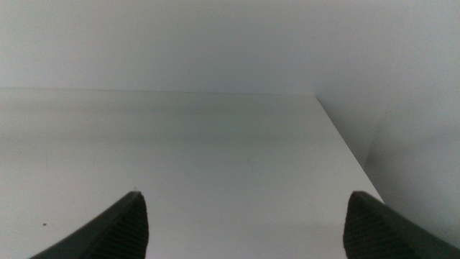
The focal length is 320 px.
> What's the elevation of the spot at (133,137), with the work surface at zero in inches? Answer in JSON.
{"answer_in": 0.0}
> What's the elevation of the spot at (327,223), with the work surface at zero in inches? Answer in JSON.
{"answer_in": 0.0}
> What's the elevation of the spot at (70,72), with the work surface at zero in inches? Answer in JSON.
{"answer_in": 1.5}
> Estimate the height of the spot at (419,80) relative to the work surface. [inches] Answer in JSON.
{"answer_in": 2.7}
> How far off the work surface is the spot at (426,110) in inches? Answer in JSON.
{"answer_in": 1.2}
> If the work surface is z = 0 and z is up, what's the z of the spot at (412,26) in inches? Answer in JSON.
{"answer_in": 5.9}
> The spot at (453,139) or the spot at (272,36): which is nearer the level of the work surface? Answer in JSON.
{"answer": "spot at (453,139)"}
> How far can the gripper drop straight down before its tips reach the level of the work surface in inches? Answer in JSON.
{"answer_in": 6.5}
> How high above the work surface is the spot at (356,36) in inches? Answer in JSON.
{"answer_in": 4.9}
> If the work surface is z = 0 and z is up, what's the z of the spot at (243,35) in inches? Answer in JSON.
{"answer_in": 4.7}
